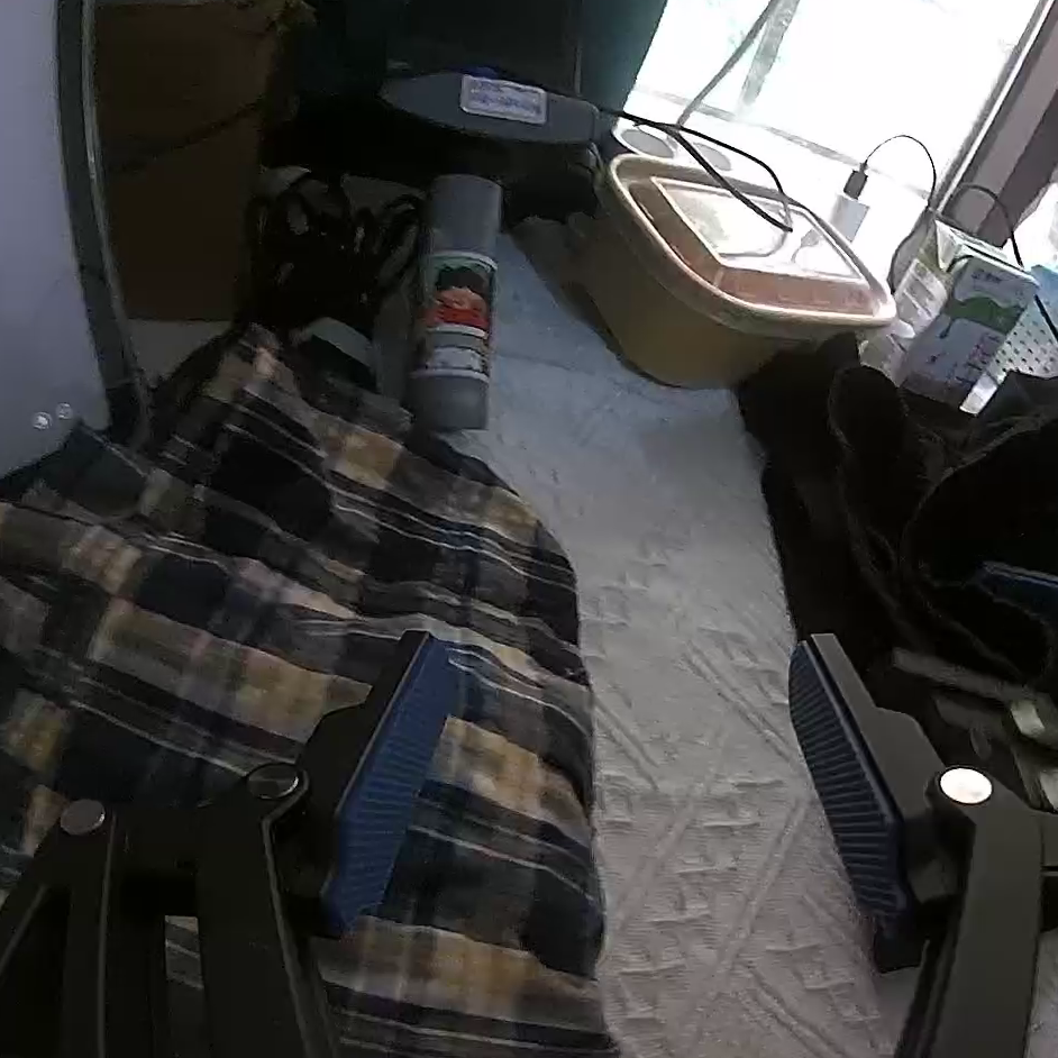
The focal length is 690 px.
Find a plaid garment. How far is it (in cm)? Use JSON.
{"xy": [149, 629], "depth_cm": 11.1}
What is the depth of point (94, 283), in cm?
15.2
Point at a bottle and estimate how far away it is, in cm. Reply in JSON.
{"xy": [448, 365], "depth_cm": 21.8}
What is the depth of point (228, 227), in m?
0.207
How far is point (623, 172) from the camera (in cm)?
30.6
